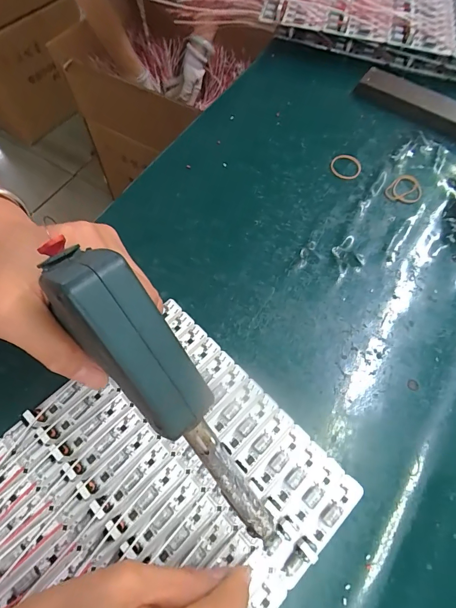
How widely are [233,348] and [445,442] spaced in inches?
6.38

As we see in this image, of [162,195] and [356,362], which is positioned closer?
[356,362]

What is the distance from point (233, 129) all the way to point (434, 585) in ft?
1.370

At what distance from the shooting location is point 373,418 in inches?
9.86

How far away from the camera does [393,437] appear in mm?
243

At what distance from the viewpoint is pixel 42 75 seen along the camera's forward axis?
122.7cm

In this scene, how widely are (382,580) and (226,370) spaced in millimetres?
158

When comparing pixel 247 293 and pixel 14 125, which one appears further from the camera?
pixel 14 125

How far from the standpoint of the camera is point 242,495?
17.3 centimetres

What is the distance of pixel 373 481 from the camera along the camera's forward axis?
0.762 feet

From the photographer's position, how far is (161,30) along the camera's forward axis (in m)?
0.935

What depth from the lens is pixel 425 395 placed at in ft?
0.845

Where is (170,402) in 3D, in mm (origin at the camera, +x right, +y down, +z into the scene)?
(-23, 40, 141)

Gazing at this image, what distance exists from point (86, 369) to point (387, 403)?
208mm

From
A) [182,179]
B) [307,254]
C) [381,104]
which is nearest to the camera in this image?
[307,254]

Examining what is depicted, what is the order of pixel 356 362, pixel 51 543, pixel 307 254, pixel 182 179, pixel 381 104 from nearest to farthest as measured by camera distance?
pixel 51 543, pixel 356 362, pixel 307 254, pixel 182 179, pixel 381 104

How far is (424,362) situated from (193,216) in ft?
0.753

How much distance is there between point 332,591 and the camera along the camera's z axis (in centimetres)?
20.9

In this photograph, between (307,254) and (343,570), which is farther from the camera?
(307,254)

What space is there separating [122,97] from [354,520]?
798mm

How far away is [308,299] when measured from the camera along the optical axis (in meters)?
0.291

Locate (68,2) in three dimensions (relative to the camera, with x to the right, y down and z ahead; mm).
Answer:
(-479, -905, 1046)

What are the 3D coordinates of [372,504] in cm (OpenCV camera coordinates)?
(9.5, 13.1, 22.8)
